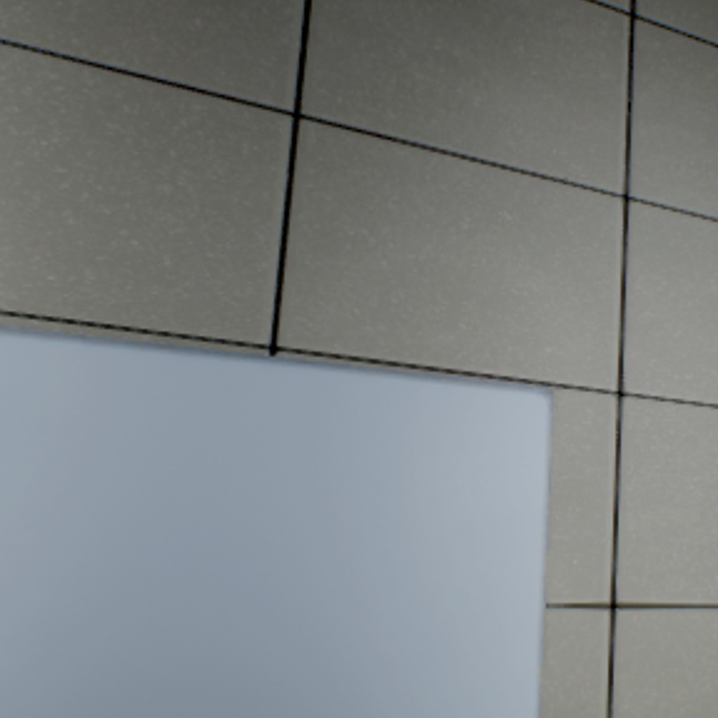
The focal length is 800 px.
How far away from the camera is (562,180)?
72.9 inches

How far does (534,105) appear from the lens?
73.1 inches

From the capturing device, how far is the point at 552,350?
1.78 meters

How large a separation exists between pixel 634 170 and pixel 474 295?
566 mm

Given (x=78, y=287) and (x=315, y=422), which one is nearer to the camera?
(x=315, y=422)

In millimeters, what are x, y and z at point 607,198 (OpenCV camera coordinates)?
(610, -389, 1881)

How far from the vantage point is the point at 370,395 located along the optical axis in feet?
4.72

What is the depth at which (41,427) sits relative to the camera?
4.36 ft

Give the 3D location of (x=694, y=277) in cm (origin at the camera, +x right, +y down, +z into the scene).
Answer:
(85, -20, 193)

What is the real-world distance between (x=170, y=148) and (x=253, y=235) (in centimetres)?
22

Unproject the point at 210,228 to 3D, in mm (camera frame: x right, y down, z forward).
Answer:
(-273, -250, 1603)

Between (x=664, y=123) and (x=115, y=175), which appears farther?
(x=664, y=123)

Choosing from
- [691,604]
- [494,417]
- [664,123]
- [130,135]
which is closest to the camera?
[494,417]

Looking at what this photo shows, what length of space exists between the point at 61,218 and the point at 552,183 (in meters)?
1.04

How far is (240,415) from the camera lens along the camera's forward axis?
1.39 meters

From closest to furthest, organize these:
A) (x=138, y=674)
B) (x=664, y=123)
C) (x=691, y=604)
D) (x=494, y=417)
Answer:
1. (x=138, y=674)
2. (x=494, y=417)
3. (x=691, y=604)
4. (x=664, y=123)

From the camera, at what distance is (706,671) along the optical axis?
1.78 metres

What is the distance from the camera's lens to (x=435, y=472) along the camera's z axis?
56.7 inches

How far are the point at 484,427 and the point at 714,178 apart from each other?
105 centimetres

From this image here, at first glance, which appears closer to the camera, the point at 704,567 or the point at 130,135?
the point at 130,135

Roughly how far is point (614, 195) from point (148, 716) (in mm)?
1476

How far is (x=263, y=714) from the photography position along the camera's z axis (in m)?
1.32

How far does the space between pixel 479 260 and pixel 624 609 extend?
2.82 feet
